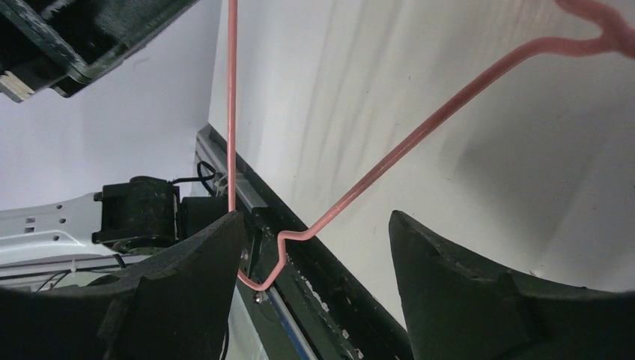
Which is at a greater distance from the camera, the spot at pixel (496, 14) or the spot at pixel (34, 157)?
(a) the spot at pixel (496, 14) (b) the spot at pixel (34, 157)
b
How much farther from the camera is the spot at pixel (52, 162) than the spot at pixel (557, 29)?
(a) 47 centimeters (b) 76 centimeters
a
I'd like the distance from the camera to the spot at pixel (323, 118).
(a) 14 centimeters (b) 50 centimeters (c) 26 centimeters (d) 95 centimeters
c
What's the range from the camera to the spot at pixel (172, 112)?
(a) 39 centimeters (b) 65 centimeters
b
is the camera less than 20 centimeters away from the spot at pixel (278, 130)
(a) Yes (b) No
b
